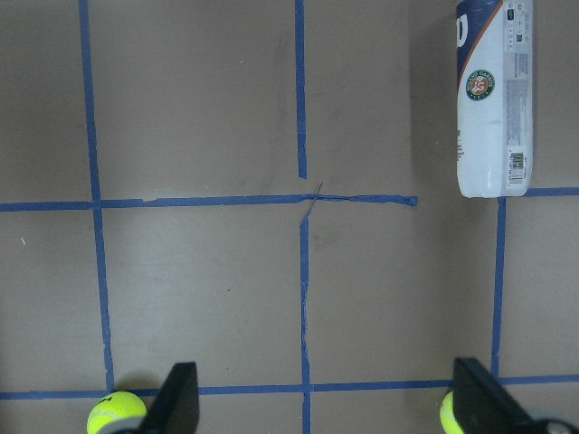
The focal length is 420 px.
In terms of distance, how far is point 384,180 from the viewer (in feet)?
1.641

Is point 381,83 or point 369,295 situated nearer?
point 381,83

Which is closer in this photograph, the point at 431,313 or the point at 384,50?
the point at 384,50

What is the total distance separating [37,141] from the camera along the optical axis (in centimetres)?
48.7

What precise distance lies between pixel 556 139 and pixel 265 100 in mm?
348

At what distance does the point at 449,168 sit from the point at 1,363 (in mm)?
602

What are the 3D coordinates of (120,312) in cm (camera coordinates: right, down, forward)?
(-20.9, 11.6, 51.7)

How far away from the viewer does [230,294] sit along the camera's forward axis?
0.516m

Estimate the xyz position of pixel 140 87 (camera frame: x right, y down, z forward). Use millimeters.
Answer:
(-172, -151, 481)

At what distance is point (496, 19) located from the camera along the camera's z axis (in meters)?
0.413

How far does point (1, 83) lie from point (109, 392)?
0.393 m

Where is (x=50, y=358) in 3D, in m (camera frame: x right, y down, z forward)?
(-0.301, 0.175, 0.523)

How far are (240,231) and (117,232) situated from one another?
5.79 inches

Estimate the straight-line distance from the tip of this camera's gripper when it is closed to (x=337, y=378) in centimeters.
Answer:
40.3

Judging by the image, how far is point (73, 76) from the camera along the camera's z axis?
47.8 cm

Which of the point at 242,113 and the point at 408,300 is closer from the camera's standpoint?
the point at 242,113

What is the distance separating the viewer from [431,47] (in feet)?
1.578

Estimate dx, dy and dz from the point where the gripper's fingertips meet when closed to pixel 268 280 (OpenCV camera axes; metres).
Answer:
(-0.040, 0.018, 0.354)

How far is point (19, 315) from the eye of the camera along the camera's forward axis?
0.515 meters

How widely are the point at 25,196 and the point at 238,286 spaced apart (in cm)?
27.3

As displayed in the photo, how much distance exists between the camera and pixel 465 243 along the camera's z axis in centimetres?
51.2

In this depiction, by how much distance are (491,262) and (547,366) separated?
0.160 metres

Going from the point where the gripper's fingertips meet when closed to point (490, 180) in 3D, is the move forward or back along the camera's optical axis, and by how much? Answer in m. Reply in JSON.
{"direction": "forward", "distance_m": 0.274}

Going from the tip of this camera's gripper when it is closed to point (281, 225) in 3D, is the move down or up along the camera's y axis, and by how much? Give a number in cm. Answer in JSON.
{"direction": "up", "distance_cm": 4.9}

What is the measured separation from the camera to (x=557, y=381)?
539 millimetres
